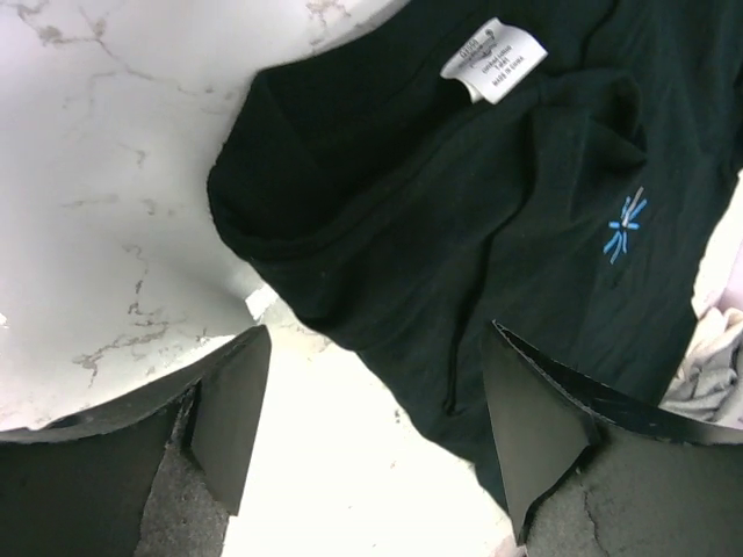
<question>Which side of the fingers is the white label near (502, 52) on, and how far over? A rough figure will do.</question>
<answer>Right 0.04 m</answer>
<question>Along the approach vector, what's the offset from the TCP to the white label near (502, 52)? A rough figure will do.</question>
<answer>0.07 m</answer>
<question>How much further along its pointing direction must the tool tip go to reach the level of the black cloth near (442, 176)? A rough figure will do.</question>
<answer>0.04 m</answer>
<question>In the left-right direction, how far is the black cloth near (442, 176) from the fingers? A rough figure will do.</question>
<answer>Right 0.02 m</answer>
